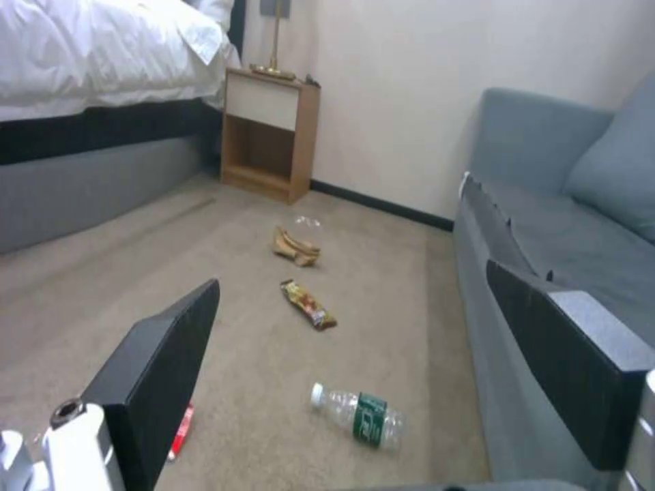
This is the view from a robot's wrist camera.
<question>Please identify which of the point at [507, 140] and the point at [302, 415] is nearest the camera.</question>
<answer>Checking the point at [507, 140] against the point at [302, 415], the one with less depth is the point at [302, 415].</answer>
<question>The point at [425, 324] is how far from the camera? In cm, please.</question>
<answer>In this image, the depth of the point at [425, 324] is roughly 102.5 cm.</answer>
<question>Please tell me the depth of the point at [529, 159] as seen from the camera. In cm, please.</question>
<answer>The estimated depth of the point at [529, 159] from the camera is 146.9 cm.</answer>
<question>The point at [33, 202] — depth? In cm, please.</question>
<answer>The z-distance from the camera to the point at [33, 202] is 92.9 cm.</answer>
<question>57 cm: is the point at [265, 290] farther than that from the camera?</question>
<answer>Yes</answer>
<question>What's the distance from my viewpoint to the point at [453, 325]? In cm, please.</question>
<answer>The estimated depth of the point at [453, 325] from the camera is 104.7 cm.</answer>
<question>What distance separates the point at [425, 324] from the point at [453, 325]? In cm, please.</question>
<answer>Straight-line distance, the point at [425, 324] to the point at [453, 325]: 9.7 cm.</answer>
